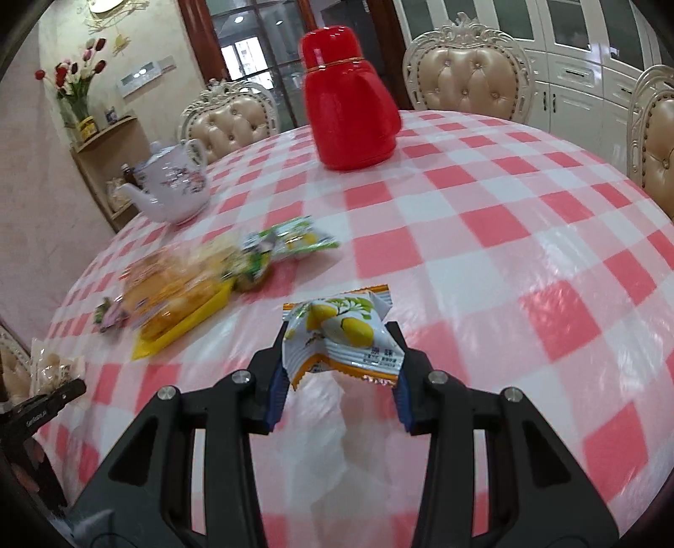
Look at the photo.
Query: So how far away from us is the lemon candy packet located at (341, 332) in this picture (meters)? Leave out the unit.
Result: 0.098
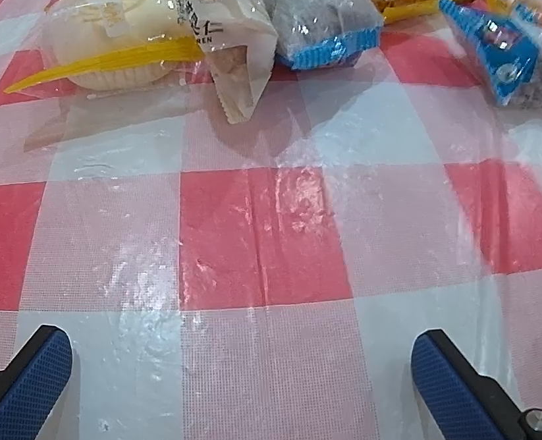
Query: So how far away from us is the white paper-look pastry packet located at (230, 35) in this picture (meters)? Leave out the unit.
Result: 0.140
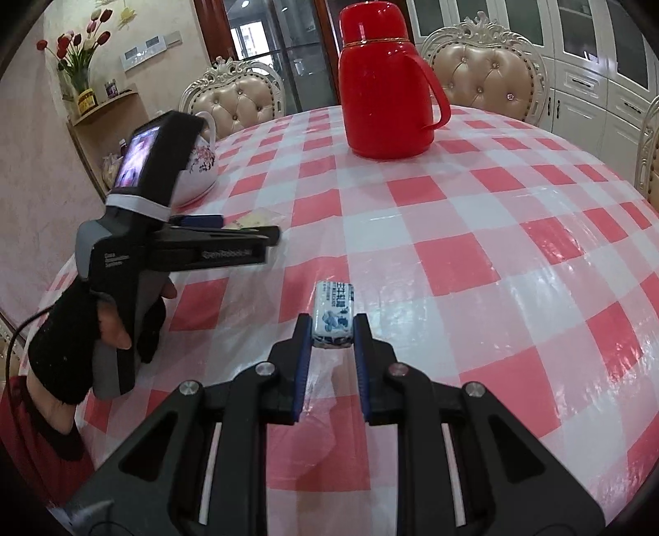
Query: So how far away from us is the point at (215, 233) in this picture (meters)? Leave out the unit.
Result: 0.157
